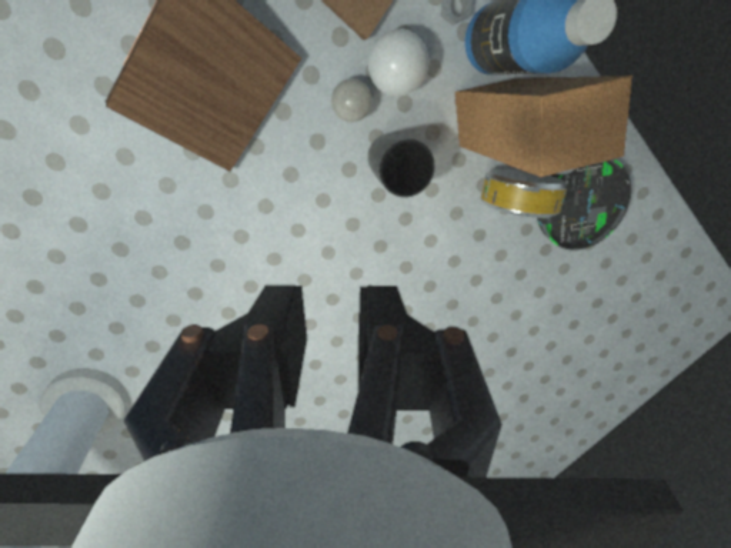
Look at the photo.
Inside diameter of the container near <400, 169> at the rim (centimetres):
4.9
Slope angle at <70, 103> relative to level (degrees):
0
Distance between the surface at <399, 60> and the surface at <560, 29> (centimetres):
12.9
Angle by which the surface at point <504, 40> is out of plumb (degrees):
0
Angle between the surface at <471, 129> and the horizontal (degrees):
90
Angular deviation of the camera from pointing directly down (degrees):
27
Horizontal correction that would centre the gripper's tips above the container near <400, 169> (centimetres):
10.1
